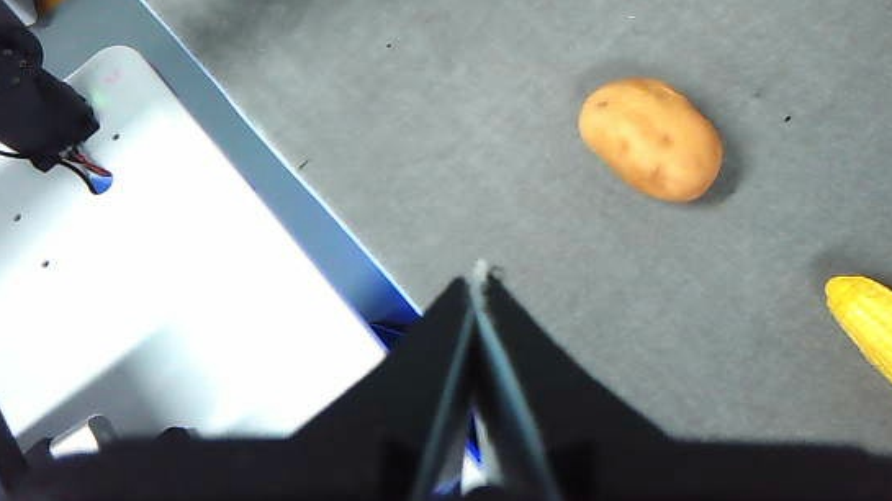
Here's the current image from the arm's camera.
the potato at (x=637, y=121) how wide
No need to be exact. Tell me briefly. The span of the potato at (x=637, y=121) from edge to edge is 61 mm.
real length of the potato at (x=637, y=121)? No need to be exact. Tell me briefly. From one end to the other, the potato at (x=637, y=121) is roughly 89 mm.
